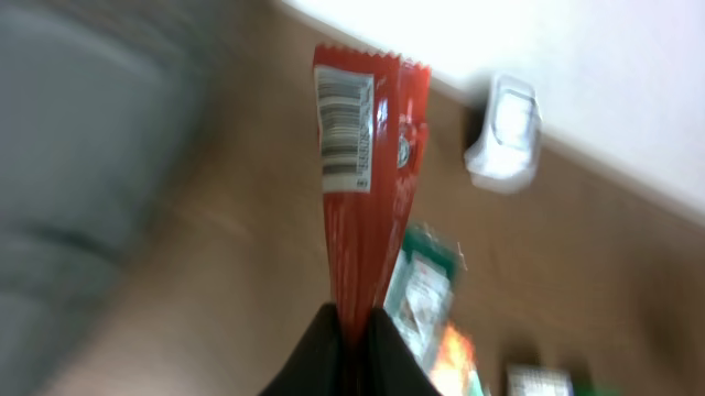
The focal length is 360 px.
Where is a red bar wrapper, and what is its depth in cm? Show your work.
Location: (370, 86)
Opposite edges: (372, 55), (372, 306)
Span in pixels = 306 - 55 = 251 px
Actual span ≈ 6.6 cm
Distance = focal length · actual span / span in pixels = 360 · 6.6 / 251 = 9.5 cm
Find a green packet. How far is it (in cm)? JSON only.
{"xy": [420, 293], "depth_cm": 46.4}
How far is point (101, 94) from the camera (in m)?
0.367
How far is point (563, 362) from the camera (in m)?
0.537
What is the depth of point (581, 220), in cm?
64.8
